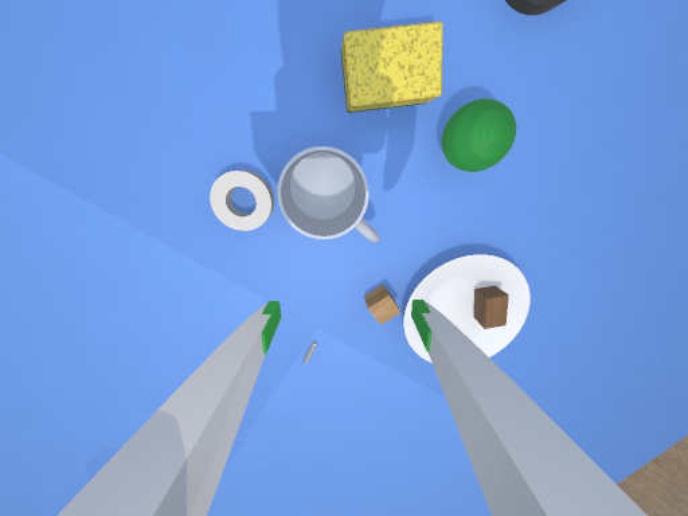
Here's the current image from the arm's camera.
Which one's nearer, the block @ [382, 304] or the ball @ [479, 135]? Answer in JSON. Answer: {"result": "ball"}
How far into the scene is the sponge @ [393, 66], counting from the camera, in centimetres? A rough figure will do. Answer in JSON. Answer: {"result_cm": 23}
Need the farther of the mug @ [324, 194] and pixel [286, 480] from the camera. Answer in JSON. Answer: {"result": "pixel [286, 480]"}
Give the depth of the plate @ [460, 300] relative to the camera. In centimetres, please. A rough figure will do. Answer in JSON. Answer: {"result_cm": 37}
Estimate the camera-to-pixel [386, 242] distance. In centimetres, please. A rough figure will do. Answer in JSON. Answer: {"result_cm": 33}
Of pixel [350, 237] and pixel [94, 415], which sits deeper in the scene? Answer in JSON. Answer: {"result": "pixel [94, 415]"}
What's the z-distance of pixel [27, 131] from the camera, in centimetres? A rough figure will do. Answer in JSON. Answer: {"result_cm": 26}
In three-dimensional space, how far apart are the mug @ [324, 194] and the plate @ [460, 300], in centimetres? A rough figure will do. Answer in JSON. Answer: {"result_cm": 24}
